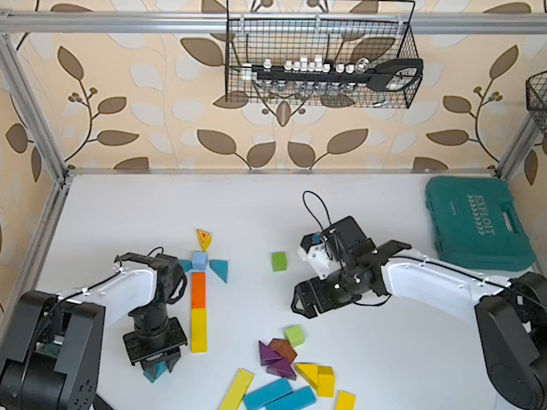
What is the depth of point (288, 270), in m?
1.047
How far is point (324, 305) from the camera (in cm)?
83.7
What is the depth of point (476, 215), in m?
1.068
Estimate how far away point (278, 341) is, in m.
0.923
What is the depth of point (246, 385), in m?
0.871
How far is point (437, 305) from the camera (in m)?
0.603
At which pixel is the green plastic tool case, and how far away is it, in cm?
(477, 224), 105.6 cm
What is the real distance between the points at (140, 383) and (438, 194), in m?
0.790
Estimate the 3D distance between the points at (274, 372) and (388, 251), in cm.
34.5
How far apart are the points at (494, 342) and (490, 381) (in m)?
0.077
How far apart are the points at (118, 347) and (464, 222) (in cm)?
79.5
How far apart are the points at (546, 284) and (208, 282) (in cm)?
66.4
